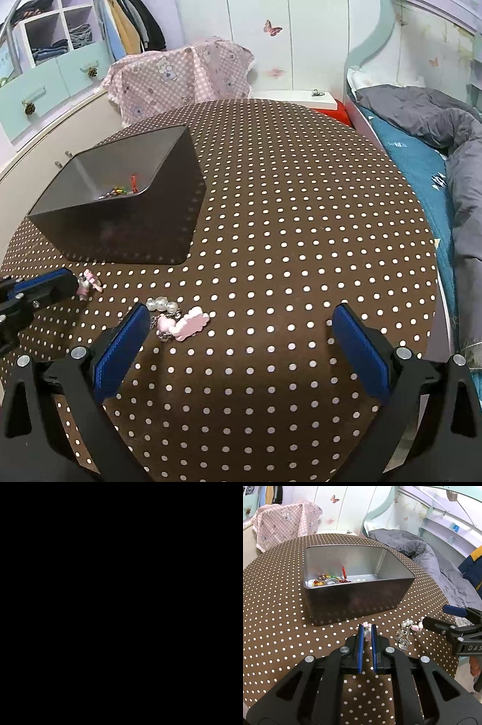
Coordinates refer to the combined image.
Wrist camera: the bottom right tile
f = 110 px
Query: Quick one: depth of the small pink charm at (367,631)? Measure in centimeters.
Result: Its depth is about 13.7 cm.
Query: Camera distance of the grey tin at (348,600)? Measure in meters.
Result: I'd say 0.122 m.
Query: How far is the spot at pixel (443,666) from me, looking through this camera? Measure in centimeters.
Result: Its depth is about 13.2 cm.
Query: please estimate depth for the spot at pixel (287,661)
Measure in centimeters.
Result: The camera is 10.0 cm from the spot at pixel (287,661).
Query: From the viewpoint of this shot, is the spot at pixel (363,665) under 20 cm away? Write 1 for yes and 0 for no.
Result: 1
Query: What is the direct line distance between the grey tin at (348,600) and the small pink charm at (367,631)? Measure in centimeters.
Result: It's about 4.5 cm.
